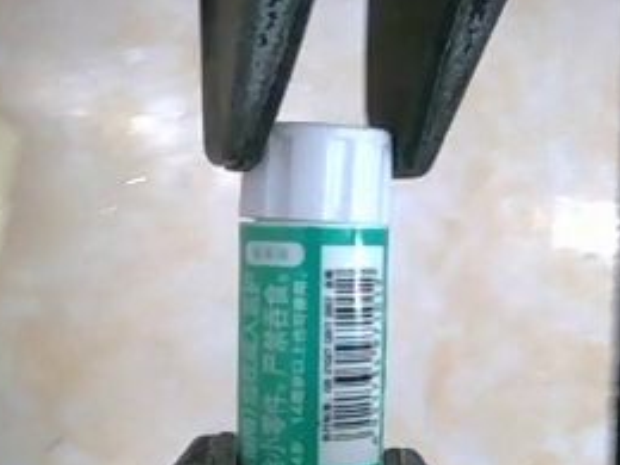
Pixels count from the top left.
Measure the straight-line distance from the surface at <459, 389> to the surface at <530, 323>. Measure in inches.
1.3 in

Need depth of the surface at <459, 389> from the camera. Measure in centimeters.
30.0 cm

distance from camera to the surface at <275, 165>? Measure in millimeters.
125 mm

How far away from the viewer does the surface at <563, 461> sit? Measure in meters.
0.311 m

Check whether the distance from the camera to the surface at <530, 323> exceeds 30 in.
no

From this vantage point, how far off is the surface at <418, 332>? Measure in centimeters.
29.8 cm

